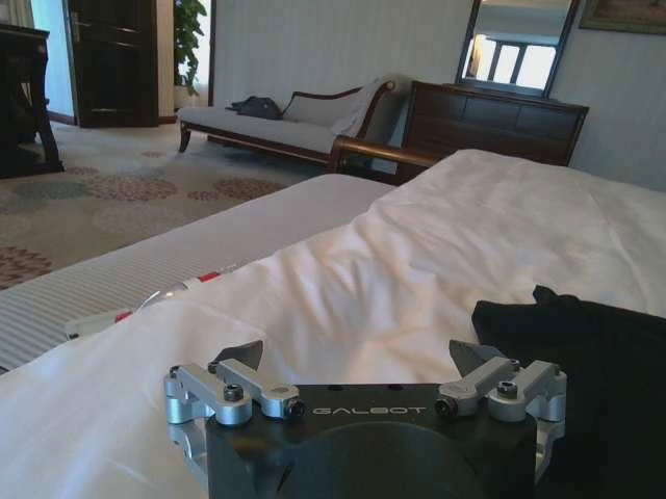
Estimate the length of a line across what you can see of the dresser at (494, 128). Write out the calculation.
Real span ≈ 107.2 cm
Opposite edges: (408, 115), (575, 140)
Span in pixels = √((575 − 408)² + (140 − 115)²) = 169 px
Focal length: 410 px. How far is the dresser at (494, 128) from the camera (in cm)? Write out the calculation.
Depth = focal length × real span / span in pixels = 410 × 107.2 / 169 = 260.1 cm
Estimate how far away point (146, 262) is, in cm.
73.6
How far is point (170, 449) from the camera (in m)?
0.196
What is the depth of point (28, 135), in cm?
258.9
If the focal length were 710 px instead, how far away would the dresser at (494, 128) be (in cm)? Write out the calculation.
Depth = focal length × real span / span in pixels = 710 × 107.2 / 169 = 450.4 cm
